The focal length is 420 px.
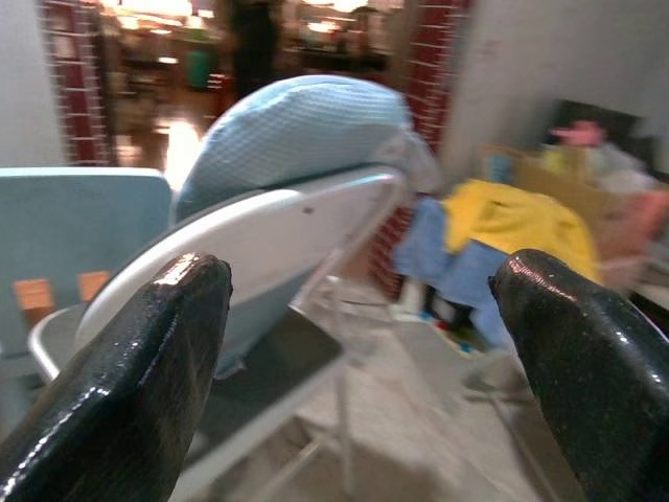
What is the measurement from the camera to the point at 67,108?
0.853 metres

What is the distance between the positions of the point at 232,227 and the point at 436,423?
92.2 centimetres

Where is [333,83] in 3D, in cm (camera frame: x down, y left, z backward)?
(-13.9, 0.1, -36.1)

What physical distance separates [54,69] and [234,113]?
70.5cm

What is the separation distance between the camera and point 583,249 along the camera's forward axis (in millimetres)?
1011

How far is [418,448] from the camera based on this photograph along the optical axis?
98.2cm

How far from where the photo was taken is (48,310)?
2.312 feet

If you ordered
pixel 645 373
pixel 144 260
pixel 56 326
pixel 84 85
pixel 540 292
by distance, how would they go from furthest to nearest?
1. pixel 84 85
2. pixel 56 326
3. pixel 144 260
4. pixel 540 292
5. pixel 645 373

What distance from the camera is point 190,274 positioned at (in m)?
0.081

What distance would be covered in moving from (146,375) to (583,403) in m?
0.069

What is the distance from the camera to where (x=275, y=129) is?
1.113 ft

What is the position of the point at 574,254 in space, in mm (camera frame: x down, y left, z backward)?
(20, -569, -1005)

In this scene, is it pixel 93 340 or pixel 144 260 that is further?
pixel 144 260

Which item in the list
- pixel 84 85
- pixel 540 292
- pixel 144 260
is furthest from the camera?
pixel 84 85

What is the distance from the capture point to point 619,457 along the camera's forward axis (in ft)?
0.207

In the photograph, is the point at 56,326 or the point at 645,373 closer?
the point at 645,373

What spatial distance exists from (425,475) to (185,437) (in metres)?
0.988

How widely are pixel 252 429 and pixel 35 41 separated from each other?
81.4cm

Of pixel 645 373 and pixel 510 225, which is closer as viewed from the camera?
pixel 645 373

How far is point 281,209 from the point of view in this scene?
35.0 centimetres

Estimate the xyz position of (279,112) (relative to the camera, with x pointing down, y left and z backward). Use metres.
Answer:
(-0.107, 0.044, -0.341)

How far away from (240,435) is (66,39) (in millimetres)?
802

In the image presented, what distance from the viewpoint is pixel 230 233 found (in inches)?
12.99
